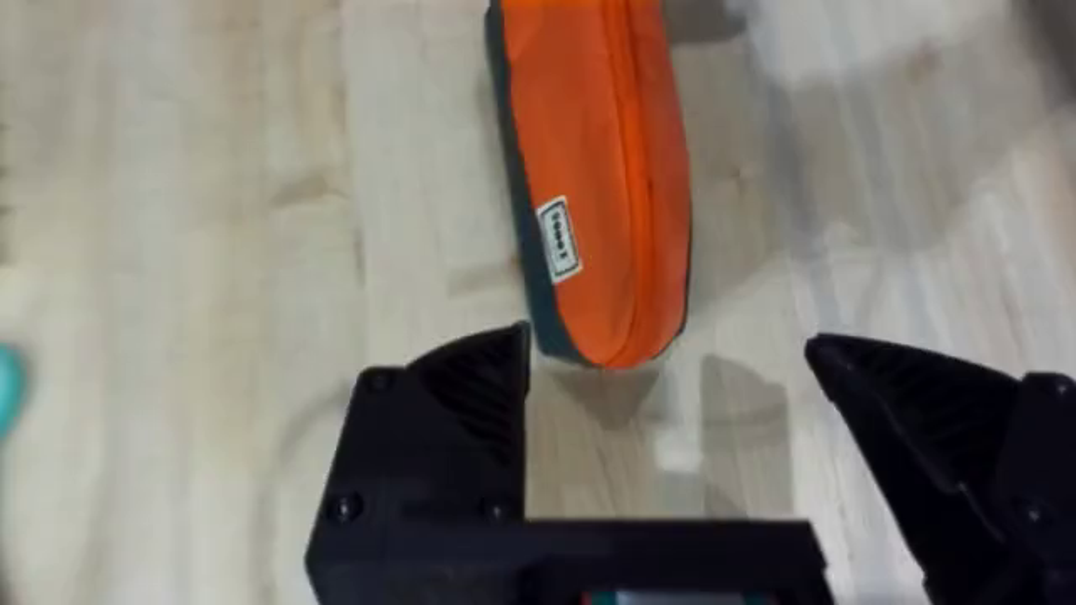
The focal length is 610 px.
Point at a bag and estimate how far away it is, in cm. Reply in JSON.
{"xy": [592, 126], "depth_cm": 26.0}
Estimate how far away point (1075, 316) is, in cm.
32.4
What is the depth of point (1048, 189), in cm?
34.0
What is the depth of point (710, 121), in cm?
34.8
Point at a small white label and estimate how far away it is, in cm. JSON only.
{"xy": [562, 252], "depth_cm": 28.1}
